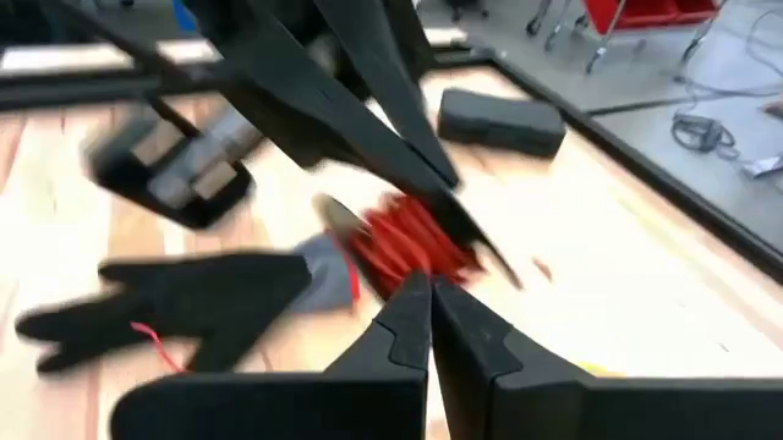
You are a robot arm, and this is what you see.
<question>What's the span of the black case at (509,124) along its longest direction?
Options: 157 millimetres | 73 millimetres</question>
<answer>157 millimetres</answer>
